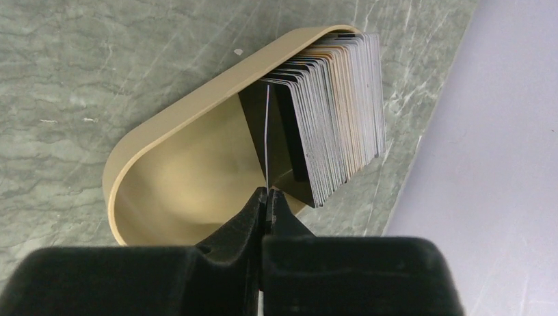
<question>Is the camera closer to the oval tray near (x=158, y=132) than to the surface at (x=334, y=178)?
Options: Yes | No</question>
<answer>Yes</answer>
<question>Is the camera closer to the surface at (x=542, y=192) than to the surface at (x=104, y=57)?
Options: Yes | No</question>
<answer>No</answer>
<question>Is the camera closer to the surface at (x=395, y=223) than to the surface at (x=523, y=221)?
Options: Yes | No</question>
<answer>No</answer>
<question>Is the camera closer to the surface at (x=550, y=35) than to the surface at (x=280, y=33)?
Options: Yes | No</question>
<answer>No</answer>
